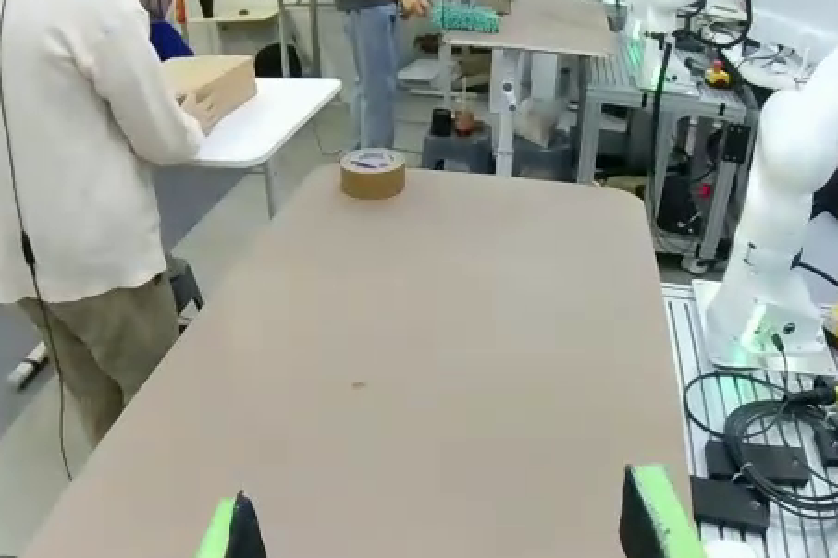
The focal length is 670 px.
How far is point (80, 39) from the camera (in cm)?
92.8
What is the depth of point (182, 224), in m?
2.834
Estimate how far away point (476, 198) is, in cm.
110.7
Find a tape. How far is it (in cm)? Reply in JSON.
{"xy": [372, 172], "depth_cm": 108.8}
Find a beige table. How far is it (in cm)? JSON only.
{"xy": [452, 364], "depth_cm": 75.8}
